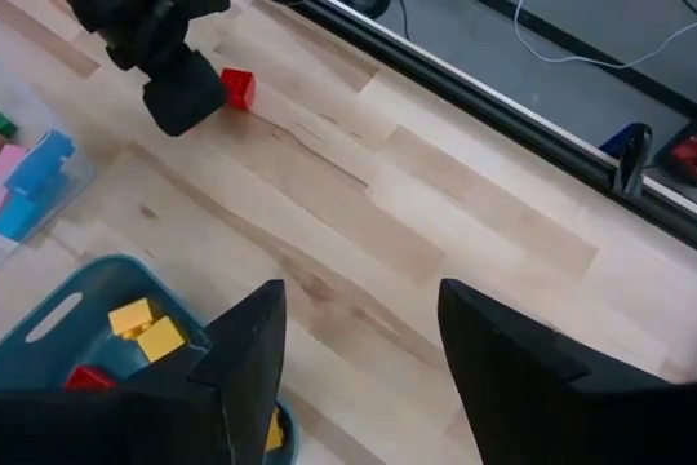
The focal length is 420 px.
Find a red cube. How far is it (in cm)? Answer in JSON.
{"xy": [238, 79], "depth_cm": 42.2}
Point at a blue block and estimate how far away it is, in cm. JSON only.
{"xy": [40, 165], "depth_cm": 36.3}
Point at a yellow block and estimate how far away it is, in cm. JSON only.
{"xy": [160, 340], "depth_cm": 33.0}
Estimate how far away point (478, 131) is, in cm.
42.8
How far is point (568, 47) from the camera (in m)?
1.51
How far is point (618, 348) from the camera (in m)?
0.36
